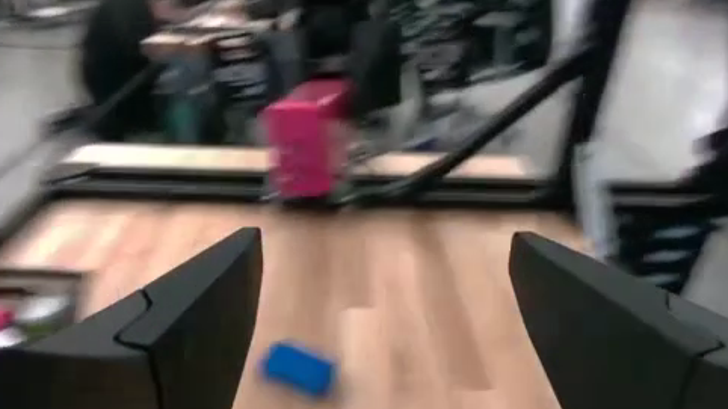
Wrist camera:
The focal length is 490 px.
Looking through the wrist camera, the vertical separation between the gripper's forward line and the blue block near x=296, y=367 is 24.6 centimeters down.
The side of the gripper that the blue block near x=296, y=367 is on is the left.
The remaining forward travel before the fingers are even with the blue block near x=296, y=367 is 24.5 centimeters.
